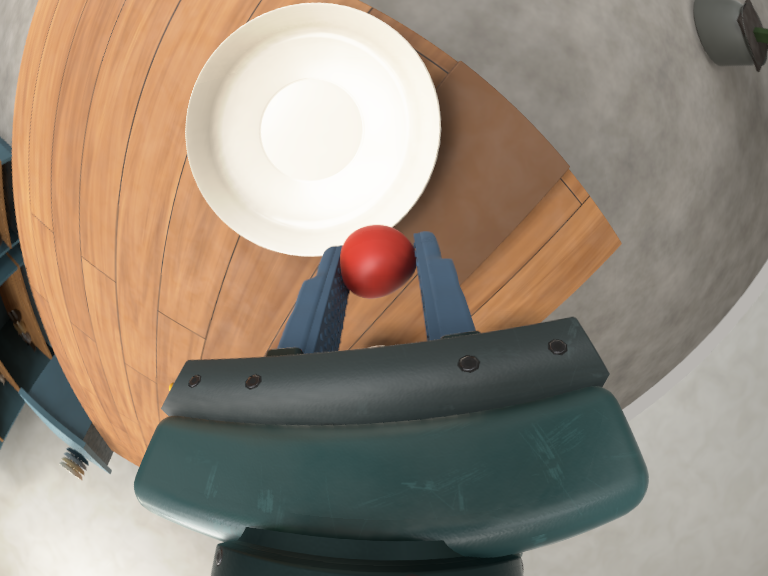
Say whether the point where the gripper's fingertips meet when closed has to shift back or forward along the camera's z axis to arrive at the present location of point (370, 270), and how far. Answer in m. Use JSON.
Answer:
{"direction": "back", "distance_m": 0.029}

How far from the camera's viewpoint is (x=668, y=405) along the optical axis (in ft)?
7.02

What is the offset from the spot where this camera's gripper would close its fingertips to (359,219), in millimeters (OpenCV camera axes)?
(-29, -69, 209)

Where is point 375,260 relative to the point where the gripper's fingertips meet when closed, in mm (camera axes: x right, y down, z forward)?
(-2, 5, -29)

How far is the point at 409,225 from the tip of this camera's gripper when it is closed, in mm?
240

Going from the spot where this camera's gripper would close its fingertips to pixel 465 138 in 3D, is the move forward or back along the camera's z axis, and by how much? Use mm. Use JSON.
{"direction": "forward", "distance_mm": 159}

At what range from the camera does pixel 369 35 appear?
22.8 centimetres

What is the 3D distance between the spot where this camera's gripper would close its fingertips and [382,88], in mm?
241

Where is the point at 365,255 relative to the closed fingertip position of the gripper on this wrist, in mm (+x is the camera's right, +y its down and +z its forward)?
(-6, 3, -28)

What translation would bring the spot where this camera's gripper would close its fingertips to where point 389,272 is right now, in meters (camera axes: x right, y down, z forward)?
(0.004, 0.010, -0.027)

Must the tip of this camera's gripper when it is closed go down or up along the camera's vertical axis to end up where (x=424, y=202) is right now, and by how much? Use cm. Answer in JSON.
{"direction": "up", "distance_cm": 9.2}

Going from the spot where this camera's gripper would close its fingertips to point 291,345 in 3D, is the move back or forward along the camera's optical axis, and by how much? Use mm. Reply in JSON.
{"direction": "back", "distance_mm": 60}

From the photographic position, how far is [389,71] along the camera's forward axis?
0.26 m

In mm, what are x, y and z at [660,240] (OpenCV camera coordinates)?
(1626, -279, 1178)

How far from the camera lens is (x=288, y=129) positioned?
1.026 ft

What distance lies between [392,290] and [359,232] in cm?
3.0

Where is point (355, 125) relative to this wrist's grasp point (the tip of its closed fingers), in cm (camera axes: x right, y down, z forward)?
(-3.2, -17.5, 15.9)

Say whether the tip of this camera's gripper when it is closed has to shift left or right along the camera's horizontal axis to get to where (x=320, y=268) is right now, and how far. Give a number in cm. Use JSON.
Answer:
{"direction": "left", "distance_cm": 2.8}

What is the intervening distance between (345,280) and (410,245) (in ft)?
0.11
